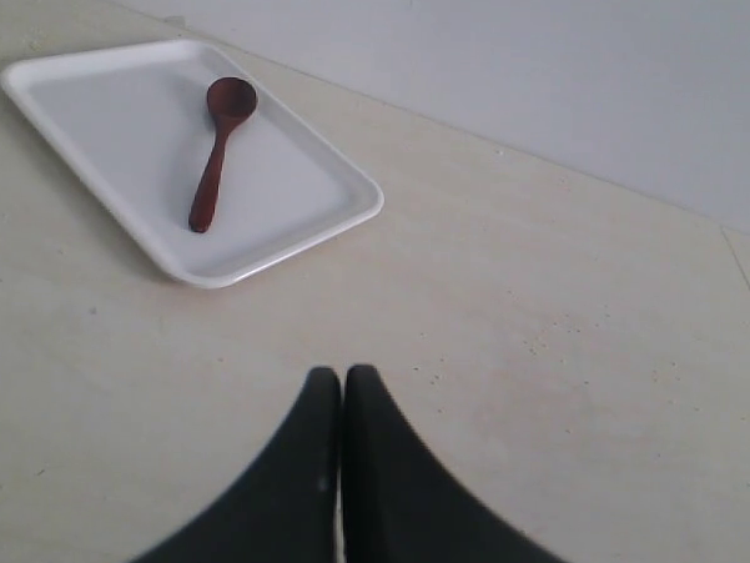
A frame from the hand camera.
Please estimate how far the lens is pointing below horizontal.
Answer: 43°
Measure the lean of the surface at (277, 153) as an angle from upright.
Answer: 90°
